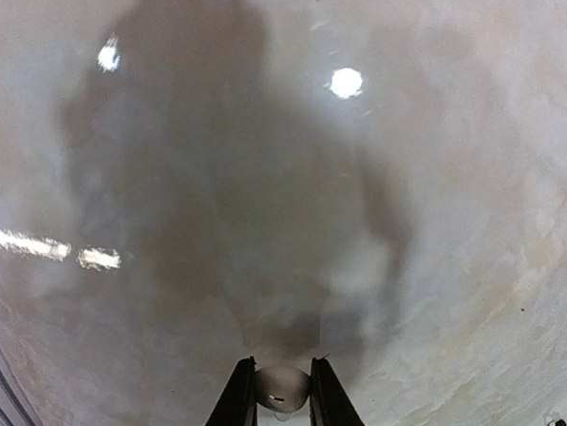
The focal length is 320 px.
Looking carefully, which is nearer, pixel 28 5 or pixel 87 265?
pixel 28 5

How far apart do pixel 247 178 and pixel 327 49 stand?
0.036 metres

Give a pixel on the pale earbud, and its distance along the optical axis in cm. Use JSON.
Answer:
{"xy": [281, 386], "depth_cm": 8.4}

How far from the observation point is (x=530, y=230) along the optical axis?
0.290 feet

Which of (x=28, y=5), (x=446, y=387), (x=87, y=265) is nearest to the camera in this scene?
(x=28, y=5)

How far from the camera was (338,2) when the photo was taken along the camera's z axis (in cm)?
6.2

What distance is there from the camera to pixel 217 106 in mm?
70

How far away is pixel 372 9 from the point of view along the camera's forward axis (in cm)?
6.3

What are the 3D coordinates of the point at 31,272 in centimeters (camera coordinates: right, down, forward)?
(-8.5, 2.1, 8.5)

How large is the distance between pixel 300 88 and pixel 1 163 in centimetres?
8.9

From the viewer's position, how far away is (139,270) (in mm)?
86

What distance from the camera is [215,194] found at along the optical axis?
0.078 m

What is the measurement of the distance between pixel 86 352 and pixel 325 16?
0.438ft

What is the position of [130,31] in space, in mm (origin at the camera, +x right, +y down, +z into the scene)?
(-36, -42, 62)

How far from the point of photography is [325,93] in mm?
70

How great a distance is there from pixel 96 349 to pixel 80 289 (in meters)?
0.028

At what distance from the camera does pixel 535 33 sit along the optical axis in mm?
63
